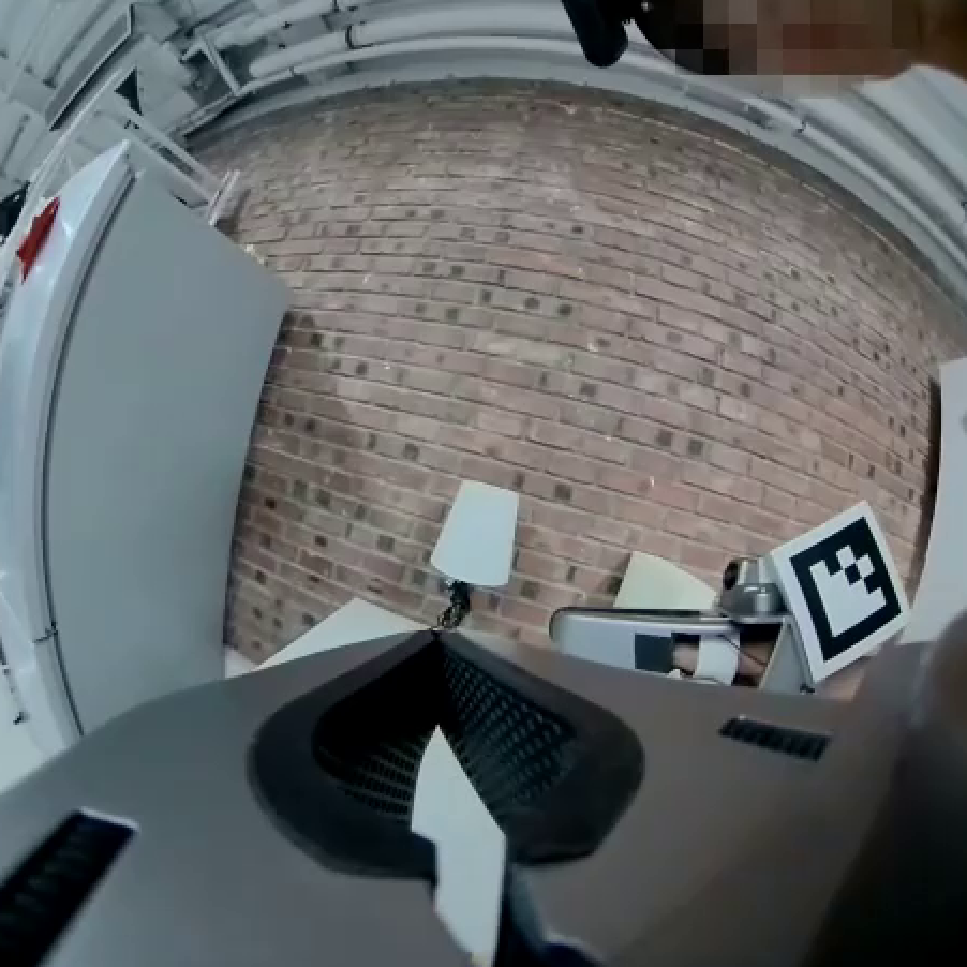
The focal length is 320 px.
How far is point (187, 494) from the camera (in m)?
0.634
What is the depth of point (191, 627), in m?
0.697
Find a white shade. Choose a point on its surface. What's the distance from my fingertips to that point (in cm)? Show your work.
Where the fingertips would meet: at (467, 620), depth ≈ 11.0 cm
White shade: at (474, 549), depth ≈ 57.2 cm
Ahead = object depth - fingertip depth = 57.2 - 11.0 = 46.2 cm
Right of the fingertips ≈ 4.6 cm
Down from the fingertips ≈ 8.8 cm
Straight-line distance = √(ahead² + right² + down²) = √(46.2² + 4.6² + 8.8²) = 47.3 cm
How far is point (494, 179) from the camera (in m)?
0.726
